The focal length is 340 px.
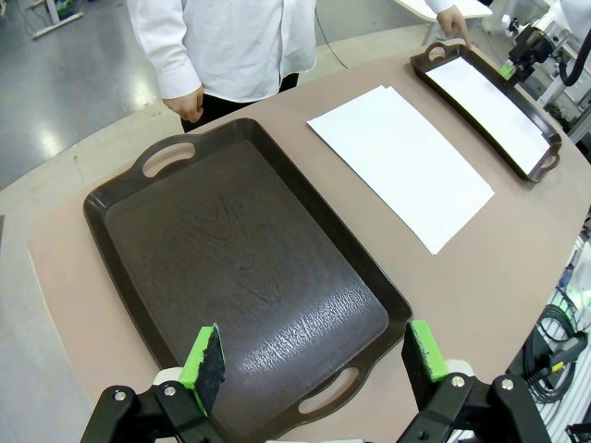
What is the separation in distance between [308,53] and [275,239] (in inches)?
19.44

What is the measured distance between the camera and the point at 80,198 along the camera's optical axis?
1.408 feet

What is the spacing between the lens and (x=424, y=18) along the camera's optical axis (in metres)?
0.899

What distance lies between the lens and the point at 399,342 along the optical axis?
406mm

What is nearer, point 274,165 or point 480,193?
point 274,165

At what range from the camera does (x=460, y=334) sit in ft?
1.383

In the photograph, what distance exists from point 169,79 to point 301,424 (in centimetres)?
59.4

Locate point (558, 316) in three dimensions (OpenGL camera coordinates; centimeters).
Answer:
(63.9, -22.8, -61.0)

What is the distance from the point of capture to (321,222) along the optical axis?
1.491 feet

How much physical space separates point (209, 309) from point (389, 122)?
1.461ft

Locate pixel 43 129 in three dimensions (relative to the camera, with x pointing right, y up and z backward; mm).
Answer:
(-1452, 536, -1495)

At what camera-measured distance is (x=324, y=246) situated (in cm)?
44.5

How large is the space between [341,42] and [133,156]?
1.637 meters

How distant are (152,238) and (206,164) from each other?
0.446 feet

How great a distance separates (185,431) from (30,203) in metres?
1.790

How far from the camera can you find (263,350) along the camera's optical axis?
14.74 inches

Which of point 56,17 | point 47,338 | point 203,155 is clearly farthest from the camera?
point 56,17

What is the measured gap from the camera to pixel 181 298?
38.8 cm

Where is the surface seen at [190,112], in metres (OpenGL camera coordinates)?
(-0.212, 0.220, -0.627)

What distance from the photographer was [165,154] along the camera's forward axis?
46.0 centimetres

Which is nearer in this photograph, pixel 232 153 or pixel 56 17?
pixel 232 153

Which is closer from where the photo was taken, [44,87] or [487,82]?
[487,82]

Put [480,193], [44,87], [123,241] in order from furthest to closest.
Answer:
[44,87], [480,193], [123,241]
